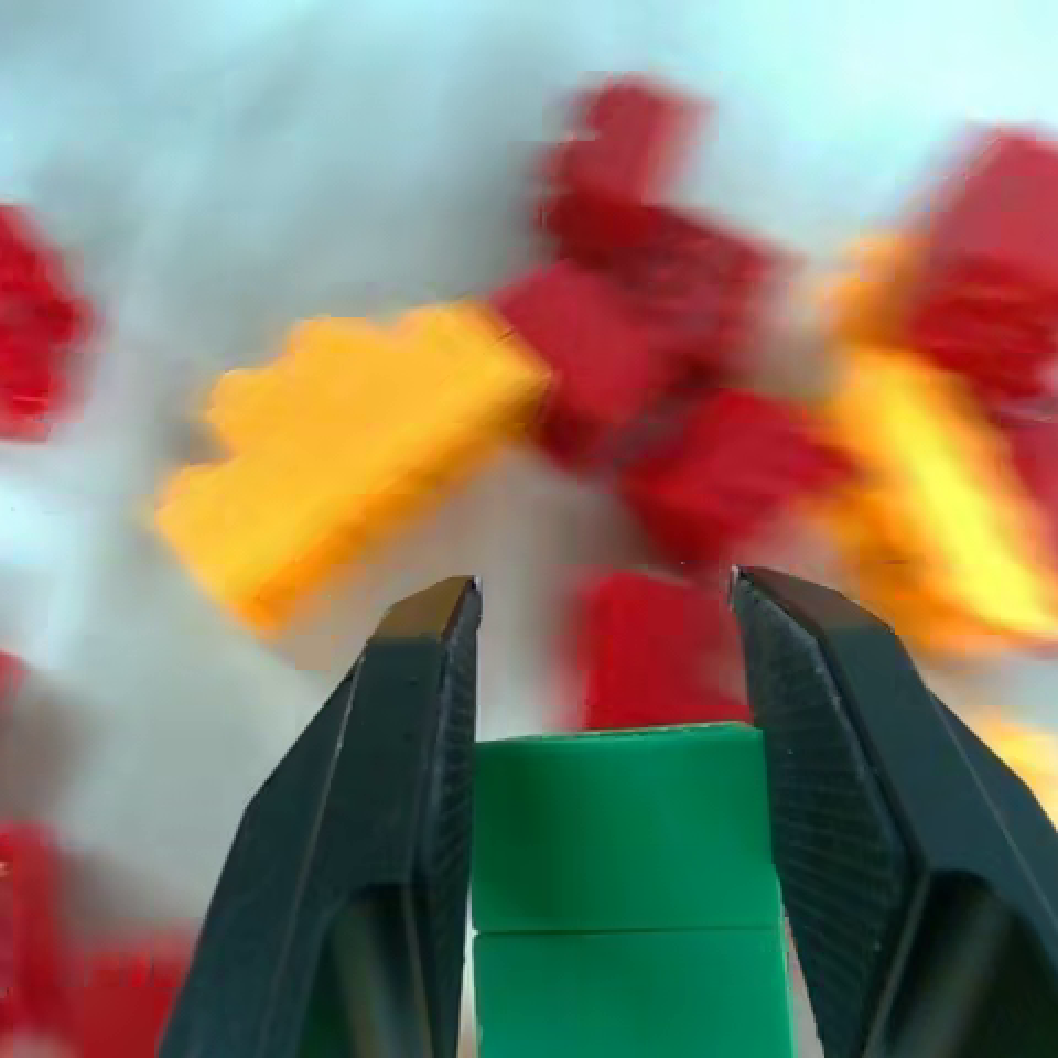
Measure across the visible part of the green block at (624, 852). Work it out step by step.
Real size ≈ 1.9 cm
Endpoints: (621, 733), (627, 929)
Size in pixels = √((627 - 621)² + (929 - 733)²) = 196 px
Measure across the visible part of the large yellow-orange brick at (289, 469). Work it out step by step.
Real size ≈ 6.5 cm
Endpoints: (182, 558), (483, 310)
Size in pixels = √((483 - 182)² + (558 - 310)²) = 390 px
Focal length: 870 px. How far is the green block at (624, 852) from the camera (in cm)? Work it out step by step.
Depth = focal length · real size / size in pixels = 870 · 1.9 / 196 = 8.4 cm
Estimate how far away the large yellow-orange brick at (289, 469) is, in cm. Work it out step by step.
Depth = focal length · real size / size in pixels = 870 · 6.5 / 390 = 14.5 cm
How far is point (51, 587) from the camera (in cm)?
15.0
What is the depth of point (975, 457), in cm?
15.4
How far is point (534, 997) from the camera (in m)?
0.09
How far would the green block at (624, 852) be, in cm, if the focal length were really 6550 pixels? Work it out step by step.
Depth = focal length · real size / size in pixels = 6550 · 1.9 / 196 = 63.5 cm
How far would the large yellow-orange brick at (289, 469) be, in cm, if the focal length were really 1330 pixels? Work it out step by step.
Depth = focal length · real size / size in pixels = 1330 · 6.5 / 390 = 22.2 cm
